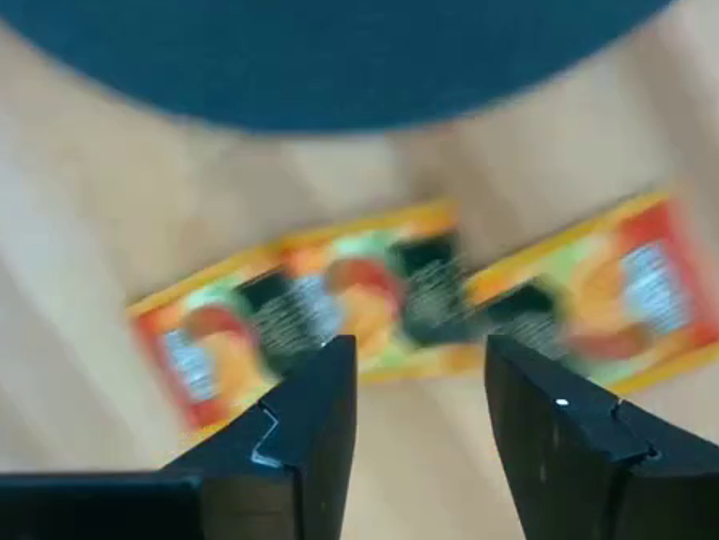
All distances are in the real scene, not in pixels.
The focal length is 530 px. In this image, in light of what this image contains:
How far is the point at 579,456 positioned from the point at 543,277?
127 mm

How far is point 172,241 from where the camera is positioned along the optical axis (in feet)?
0.708

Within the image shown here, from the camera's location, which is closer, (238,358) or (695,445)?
(695,445)

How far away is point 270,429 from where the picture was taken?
67mm

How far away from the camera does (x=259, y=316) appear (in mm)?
211

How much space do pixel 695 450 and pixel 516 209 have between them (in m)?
0.134

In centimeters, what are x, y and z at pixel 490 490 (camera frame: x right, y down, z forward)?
(5.3, 9.0, 21.1)

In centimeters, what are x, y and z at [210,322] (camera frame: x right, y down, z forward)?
(-6.0, 2.1, 21.6)

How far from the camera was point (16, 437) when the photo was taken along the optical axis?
25.4 cm

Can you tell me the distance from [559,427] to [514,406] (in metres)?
0.017

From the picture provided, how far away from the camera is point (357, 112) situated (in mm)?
187

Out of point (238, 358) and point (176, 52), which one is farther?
point (238, 358)

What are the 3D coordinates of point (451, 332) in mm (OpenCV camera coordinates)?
(35, 23, 198)

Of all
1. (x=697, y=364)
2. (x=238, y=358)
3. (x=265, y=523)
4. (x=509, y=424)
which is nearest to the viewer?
(x=265, y=523)

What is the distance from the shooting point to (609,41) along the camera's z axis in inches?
6.54

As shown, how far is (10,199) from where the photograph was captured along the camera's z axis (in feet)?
0.743

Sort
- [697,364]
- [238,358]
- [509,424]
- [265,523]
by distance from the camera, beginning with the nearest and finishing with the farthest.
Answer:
[265,523], [509,424], [697,364], [238,358]

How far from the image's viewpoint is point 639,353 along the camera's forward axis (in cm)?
18.6

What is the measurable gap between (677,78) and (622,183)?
0.037 metres

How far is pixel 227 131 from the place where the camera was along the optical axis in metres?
0.201

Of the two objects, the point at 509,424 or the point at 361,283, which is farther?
the point at 361,283

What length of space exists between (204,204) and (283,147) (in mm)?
40

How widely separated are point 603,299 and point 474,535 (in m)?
0.113
